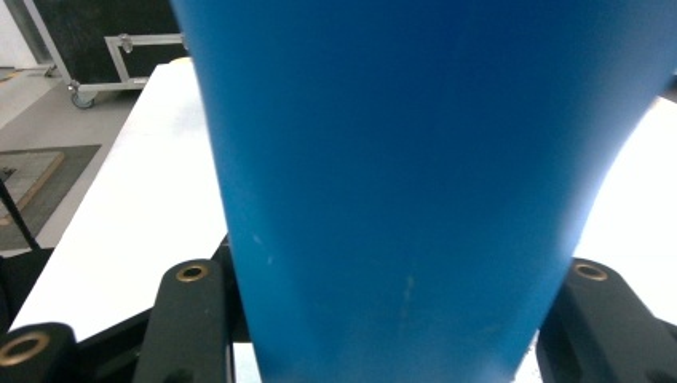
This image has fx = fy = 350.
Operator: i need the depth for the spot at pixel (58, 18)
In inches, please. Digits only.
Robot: 57.3
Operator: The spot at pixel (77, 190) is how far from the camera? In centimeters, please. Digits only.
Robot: 124.1
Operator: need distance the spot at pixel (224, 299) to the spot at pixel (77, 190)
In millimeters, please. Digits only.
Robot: 1487
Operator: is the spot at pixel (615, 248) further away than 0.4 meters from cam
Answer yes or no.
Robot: no
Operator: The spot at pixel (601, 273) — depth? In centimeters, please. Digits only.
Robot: 7.5
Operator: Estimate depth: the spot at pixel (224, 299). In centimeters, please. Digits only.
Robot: 6.9
